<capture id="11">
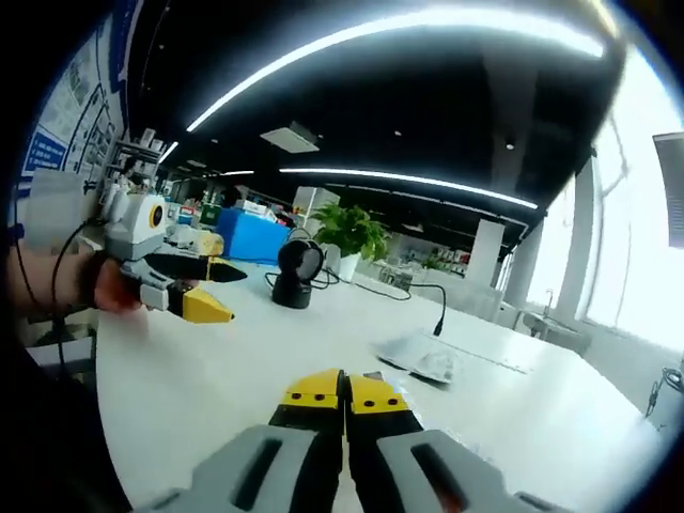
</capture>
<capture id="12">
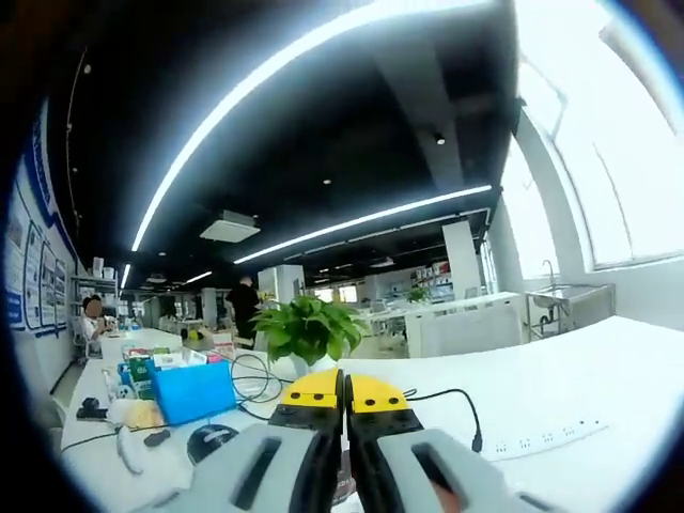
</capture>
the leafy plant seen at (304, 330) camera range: 25.0 in
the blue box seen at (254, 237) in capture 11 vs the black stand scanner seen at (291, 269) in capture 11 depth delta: 9.8 in
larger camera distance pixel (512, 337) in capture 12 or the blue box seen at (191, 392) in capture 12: Pixel (512, 337) in capture 12
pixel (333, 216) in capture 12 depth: 158.5 in
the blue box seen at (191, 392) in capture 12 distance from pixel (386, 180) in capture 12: 129.0 in
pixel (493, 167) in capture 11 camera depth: 108.5 in
